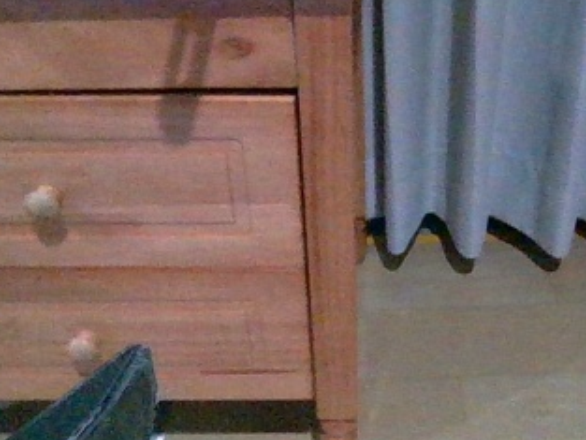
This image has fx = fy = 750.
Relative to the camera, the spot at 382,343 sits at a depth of 922 millimeters.
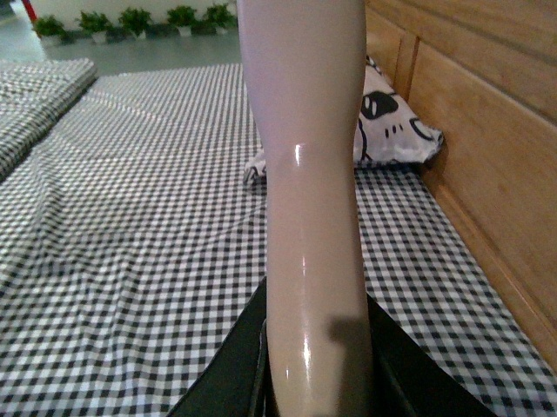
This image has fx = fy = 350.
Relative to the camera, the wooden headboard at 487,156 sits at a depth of 522 millimeters.
